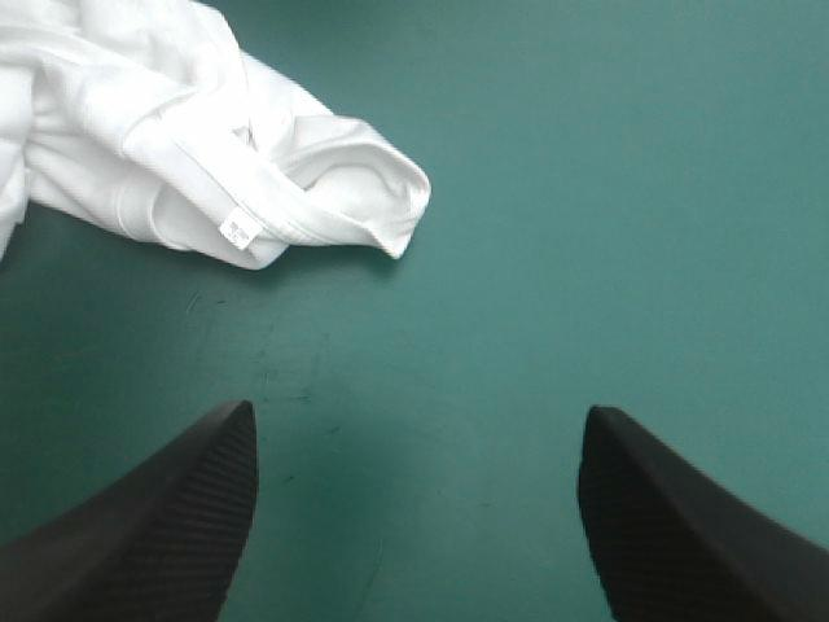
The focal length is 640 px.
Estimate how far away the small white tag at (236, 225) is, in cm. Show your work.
Physical span ≈ 1.6 cm
Edges: (226, 217), (252, 239)
Span in pixels = √((252 − 226)² + (239 − 217)²) = 34 px
Depth = focal length × physical span / span in pixels = 640 × 1.6 / 34 = 30.1 cm
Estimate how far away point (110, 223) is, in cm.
33.2
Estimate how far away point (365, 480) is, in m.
0.33
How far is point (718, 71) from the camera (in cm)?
42.1
